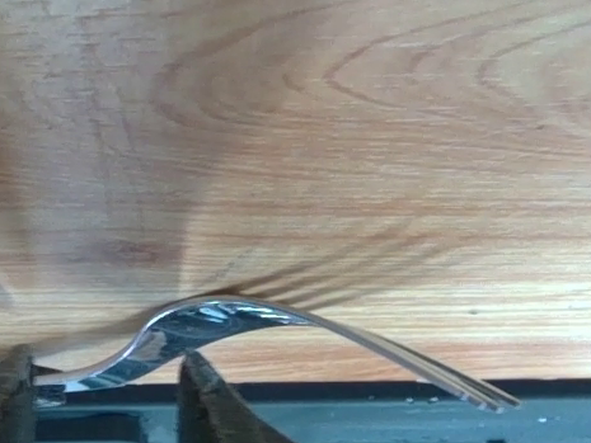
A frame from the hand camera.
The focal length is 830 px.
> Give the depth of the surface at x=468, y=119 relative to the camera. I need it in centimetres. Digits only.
9.0
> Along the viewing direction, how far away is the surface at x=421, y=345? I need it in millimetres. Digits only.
199
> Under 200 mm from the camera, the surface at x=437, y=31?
yep
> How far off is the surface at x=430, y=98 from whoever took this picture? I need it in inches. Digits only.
3.4
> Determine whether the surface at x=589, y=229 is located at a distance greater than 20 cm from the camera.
nope
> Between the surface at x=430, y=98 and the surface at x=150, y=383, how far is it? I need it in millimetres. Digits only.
183
